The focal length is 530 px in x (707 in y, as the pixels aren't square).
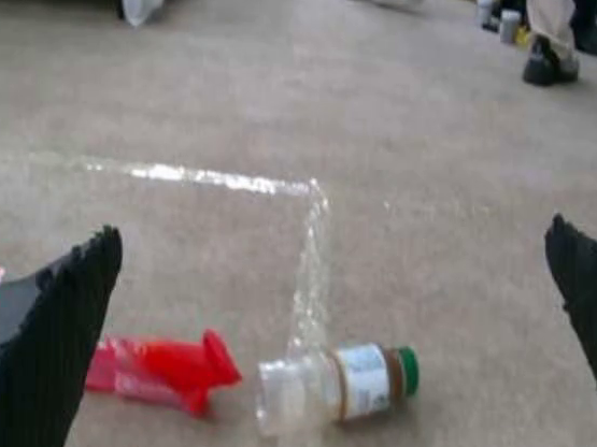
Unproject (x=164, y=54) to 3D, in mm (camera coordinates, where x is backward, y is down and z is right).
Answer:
(-1547, -371, -394)

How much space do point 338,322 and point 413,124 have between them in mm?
710

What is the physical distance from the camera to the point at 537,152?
1.191m

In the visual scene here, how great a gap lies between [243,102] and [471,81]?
0.777 m

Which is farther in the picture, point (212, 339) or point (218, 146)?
point (218, 146)

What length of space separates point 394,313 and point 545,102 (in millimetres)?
1102

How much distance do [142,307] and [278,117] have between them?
64.7 centimetres

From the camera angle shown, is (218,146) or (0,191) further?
(218,146)

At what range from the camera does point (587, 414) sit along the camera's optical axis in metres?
0.555

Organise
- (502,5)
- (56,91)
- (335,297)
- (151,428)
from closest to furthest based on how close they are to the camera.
(151,428) < (335,297) < (56,91) < (502,5)

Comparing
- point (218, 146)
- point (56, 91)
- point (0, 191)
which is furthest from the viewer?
point (56, 91)

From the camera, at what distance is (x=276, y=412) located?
50.1 centimetres

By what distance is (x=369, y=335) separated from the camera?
2.052 ft

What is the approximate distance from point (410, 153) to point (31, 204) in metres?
0.715

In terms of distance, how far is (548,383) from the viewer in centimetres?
58.8

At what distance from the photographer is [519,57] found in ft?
6.479

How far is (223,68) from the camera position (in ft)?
4.868

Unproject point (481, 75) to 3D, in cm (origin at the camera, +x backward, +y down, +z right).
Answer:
(-170.6, -35.6, 58.7)

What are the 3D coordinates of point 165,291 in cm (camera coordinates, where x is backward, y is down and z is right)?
(-65.5, 6.4, -16.7)

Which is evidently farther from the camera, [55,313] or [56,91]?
[56,91]

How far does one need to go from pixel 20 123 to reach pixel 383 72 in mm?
1010

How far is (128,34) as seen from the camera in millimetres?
1695

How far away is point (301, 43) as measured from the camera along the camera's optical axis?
5.979 feet
